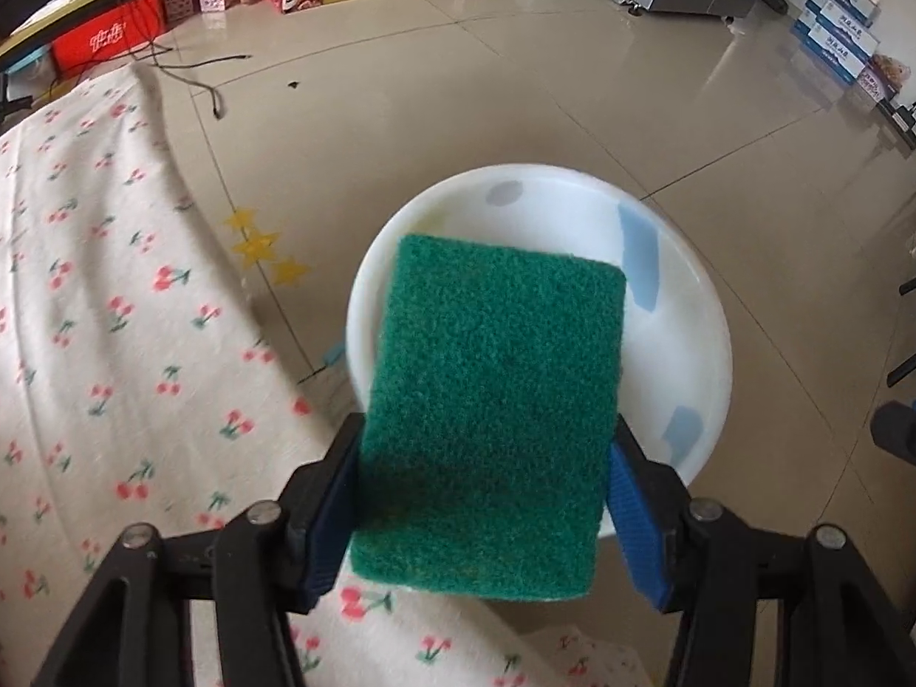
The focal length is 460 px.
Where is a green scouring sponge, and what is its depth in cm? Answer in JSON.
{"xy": [493, 413], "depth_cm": 9.8}
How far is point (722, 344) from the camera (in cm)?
21.1
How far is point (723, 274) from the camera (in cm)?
68.2
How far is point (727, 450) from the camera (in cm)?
53.2
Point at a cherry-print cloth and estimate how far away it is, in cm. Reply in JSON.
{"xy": [98, 383], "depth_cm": 13.1}
